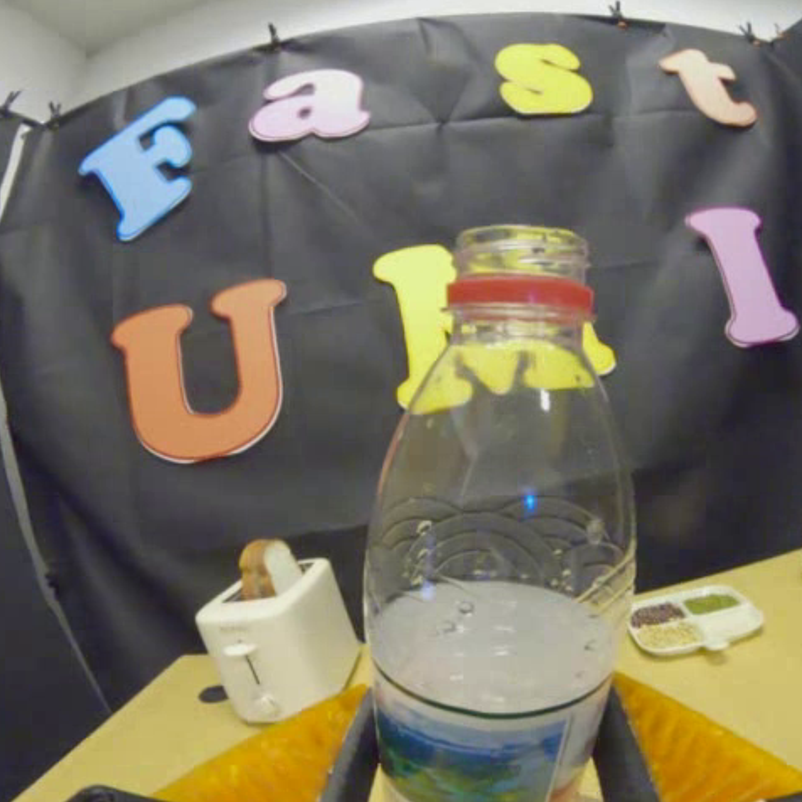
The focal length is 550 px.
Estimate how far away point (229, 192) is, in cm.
80.8
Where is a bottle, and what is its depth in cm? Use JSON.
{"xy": [504, 499], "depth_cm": 9.5}
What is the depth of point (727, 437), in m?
0.855
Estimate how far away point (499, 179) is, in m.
0.853
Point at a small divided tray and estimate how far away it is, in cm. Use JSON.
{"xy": [684, 620], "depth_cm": 62.0}
